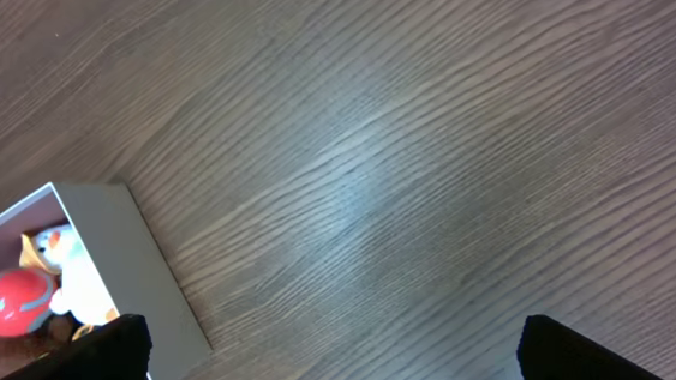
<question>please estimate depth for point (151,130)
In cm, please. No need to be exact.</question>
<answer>Roughly 39cm.</answer>
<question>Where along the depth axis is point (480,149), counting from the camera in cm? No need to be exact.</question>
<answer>Roughly 35cm from the viewpoint.</answer>
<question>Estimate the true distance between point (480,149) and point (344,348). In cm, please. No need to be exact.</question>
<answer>22cm or so.</answer>
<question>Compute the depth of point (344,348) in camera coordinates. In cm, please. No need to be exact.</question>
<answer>I'd estimate 36cm.</answer>
